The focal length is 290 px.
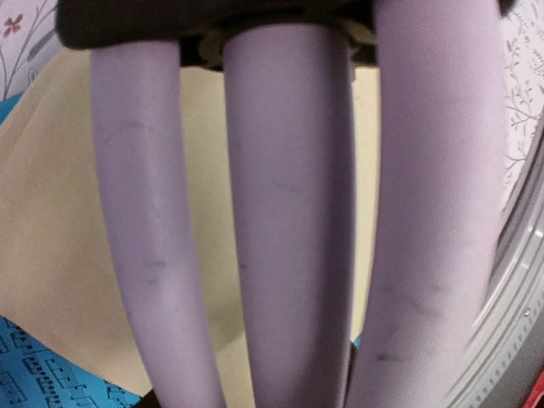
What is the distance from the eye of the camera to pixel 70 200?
0.107m

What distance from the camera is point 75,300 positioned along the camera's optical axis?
0.358ft

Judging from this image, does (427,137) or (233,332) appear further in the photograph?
(233,332)

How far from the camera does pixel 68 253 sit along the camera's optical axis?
0.108 m

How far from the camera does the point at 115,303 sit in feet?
0.374

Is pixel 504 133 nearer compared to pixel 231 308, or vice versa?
pixel 504 133

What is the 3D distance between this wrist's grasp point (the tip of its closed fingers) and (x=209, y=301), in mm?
39

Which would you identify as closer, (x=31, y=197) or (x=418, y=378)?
(x=418, y=378)

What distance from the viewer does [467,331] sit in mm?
34

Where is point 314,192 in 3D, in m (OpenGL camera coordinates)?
(0.006, 0.001, -0.042)

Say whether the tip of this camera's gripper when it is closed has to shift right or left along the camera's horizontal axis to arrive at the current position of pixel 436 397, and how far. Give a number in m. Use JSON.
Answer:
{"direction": "right", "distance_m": 0.028}

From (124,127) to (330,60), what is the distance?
33 mm

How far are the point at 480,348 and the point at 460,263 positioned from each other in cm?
25.0

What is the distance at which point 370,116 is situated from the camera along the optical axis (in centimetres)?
13.4

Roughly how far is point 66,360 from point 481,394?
0.352 meters

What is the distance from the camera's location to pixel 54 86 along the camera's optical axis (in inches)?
3.97

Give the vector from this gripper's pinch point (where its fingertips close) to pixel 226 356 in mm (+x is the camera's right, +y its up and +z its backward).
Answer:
(-21, -23, -31)

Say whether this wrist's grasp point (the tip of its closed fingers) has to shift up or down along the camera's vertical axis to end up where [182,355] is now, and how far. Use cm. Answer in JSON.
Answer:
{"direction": "up", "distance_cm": 2.1}

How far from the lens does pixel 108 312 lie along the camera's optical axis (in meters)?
0.113

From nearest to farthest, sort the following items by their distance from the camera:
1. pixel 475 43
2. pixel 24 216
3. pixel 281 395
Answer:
pixel 475 43, pixel 281 395, pixel 24 216

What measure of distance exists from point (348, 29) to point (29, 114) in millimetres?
138

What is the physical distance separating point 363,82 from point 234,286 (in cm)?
11.7

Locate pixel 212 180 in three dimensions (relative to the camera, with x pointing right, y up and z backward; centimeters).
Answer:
(-2.3, 0.8, -11.8)

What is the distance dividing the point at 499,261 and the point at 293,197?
0.241m

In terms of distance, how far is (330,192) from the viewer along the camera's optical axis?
0.042 metres

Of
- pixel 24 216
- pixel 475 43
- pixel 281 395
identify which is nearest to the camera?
pixel 475 43

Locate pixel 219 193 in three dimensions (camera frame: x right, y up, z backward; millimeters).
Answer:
(-21, 3, -120)
